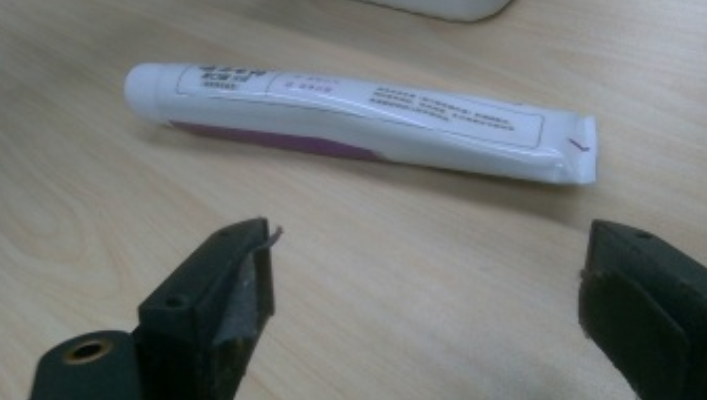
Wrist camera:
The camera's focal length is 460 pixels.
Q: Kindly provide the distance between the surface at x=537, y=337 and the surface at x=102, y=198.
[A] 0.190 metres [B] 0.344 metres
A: [A]
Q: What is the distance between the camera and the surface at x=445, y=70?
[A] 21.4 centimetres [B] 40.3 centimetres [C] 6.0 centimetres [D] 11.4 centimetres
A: [A]
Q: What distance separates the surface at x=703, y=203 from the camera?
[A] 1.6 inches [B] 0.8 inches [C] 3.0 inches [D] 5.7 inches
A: [D]
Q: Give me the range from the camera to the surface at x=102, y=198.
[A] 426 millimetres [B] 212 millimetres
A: [B]
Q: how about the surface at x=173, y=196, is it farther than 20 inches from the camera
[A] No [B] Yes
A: [A]
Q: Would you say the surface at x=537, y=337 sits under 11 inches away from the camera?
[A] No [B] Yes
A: [B]
